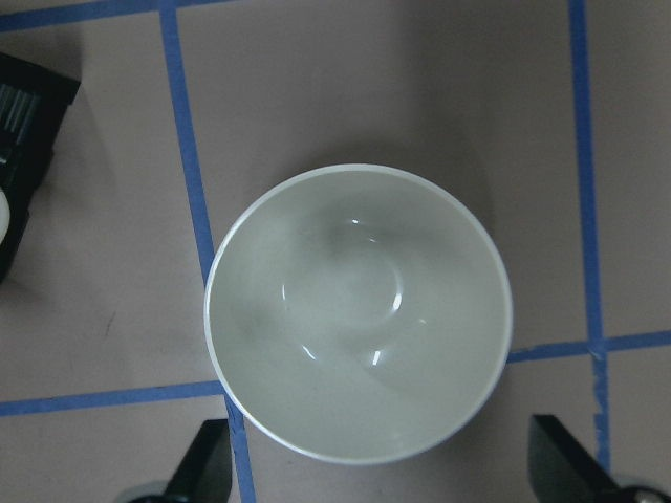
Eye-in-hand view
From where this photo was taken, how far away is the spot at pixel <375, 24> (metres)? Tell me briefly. About 0.282 m.
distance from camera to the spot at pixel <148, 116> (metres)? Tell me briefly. Somewhere near 0.291 m.
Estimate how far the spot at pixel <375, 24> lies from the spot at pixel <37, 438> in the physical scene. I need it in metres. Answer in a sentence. My estimate is 0.345 m.
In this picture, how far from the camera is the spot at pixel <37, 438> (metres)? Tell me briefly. Approximately 0.326 m.
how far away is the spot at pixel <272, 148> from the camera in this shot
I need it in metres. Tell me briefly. Approximately 0.293 m.
